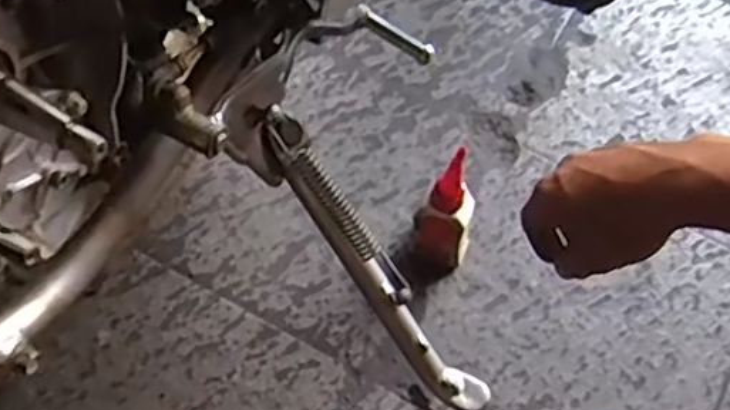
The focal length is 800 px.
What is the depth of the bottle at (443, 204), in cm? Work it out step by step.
Edge pixels: (459, 147), (436, 277)
Real span ~ 11.7 cm
Span in pixels = sqrt((459 - 436)**2 + (277 - 147)**2) = 132 px
Depth = focal length * real span / span in pixels = 800 * 11.7 / 132 = 70.9 cm
